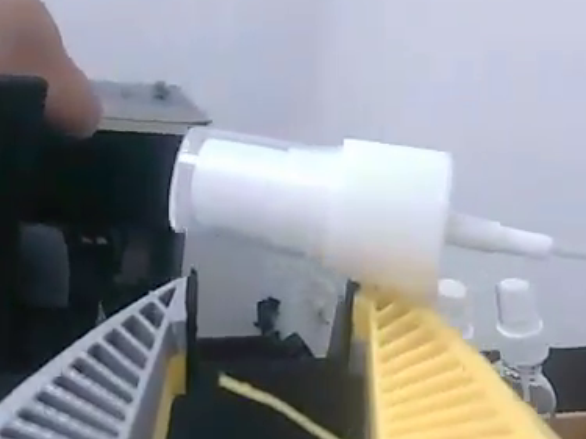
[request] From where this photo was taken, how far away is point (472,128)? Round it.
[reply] Somewhere near 122 centimetres.
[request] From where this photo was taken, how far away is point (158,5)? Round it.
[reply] Somewhere near 197 centimetres.
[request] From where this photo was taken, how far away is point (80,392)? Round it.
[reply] Somewhere near 10 centimetres.
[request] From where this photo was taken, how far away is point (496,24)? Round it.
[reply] Somewhere near 118 centimetres.
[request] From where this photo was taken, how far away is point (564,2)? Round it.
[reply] Somewhere near 104 centimetres.
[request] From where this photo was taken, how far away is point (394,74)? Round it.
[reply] Somewhere near 144 centimetres.
